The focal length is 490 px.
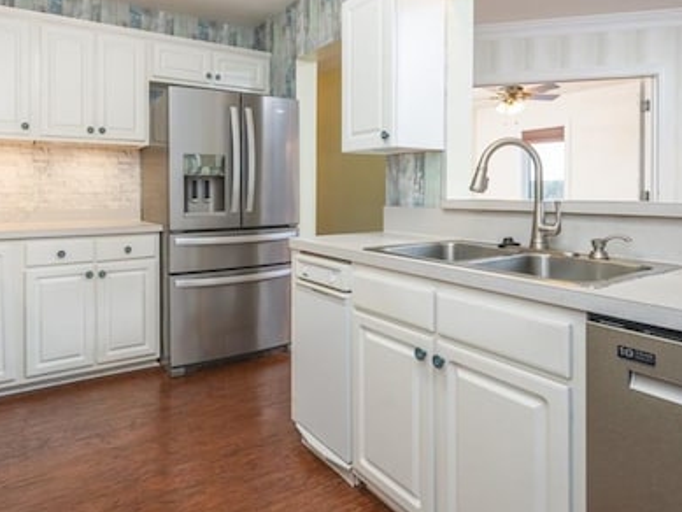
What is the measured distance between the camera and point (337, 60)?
3.77m

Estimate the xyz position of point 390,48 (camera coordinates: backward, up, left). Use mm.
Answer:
(-2127, 927, -211)

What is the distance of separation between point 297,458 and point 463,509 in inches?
34.1

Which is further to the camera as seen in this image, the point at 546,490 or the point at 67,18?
the point at 67,18

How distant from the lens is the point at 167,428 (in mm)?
2353

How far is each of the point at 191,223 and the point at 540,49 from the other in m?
2.95

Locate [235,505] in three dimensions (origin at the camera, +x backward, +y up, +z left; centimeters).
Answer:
(-181, -89, 39)

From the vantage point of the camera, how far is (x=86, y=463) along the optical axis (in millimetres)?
2020

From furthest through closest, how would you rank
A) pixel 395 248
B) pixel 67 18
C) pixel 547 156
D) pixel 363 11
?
pixel 547 156
pixel 67 18
pixel 363 11
pixel 395 248

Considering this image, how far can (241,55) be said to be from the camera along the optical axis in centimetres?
351

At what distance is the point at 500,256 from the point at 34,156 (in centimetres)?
298

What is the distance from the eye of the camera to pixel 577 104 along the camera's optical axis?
5.12 m

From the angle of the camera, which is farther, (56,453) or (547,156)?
(547,156)

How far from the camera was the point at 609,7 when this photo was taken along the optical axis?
3.42m

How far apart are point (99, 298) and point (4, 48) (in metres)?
1.59

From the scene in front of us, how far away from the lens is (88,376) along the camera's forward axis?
290cm

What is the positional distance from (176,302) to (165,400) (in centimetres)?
59

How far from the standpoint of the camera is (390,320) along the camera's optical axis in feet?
5.53

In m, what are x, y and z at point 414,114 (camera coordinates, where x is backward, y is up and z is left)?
(-2.19, 0.64, -0.32)

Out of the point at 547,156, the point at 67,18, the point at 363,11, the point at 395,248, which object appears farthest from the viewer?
the point at 547,156

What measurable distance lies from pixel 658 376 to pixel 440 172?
148 centimetres

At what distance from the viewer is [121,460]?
2061 millimetres

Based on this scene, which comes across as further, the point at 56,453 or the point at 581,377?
the point at 56,453
